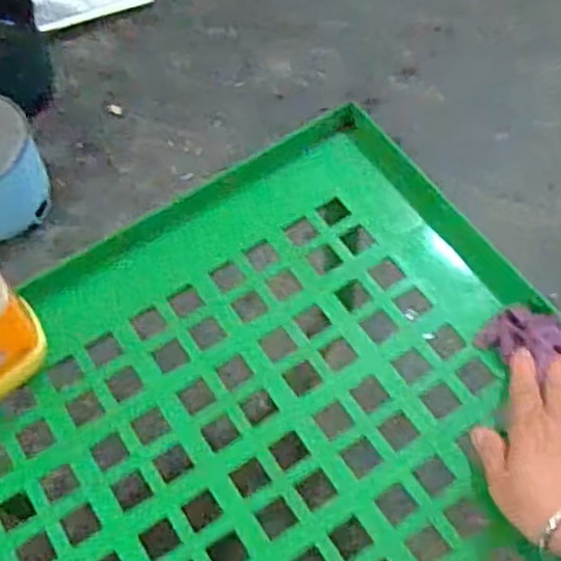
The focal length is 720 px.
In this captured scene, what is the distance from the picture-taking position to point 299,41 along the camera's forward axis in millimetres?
1177

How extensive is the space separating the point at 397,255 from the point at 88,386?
0.27m

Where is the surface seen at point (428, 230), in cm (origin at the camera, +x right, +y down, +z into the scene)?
(12.6, -4.3, 61.2)

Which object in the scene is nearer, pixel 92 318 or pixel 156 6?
pixel 92 318

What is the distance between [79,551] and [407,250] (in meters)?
0.34

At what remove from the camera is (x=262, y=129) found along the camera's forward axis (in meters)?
1.10

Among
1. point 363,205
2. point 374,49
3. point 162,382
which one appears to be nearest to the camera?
point 162,382

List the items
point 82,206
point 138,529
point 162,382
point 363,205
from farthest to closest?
point 82,206
point 363,205
point 162,382
point 138,529

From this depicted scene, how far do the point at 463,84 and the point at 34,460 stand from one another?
0.85m

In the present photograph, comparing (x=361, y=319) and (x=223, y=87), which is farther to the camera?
(x=223, y=87)

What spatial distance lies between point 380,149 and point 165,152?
506 mm

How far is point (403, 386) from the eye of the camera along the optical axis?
0.56 m

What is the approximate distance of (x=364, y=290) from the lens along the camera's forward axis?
1.970 feet

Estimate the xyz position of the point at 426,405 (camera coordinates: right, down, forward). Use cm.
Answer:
(11.2, 9.6, 55.5)

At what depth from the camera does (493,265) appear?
59.0 cm

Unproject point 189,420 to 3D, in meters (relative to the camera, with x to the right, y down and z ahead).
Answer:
(-0.070, 0.107, 0.558)

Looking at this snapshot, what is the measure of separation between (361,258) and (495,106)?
22.42 inches

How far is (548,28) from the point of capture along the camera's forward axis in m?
1.10

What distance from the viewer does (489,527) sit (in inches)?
20.00

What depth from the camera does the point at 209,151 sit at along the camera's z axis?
1.08 metres

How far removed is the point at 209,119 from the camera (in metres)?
1.10

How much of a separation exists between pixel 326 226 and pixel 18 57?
2.236 feet

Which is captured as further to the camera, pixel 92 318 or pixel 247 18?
pixel 247 18
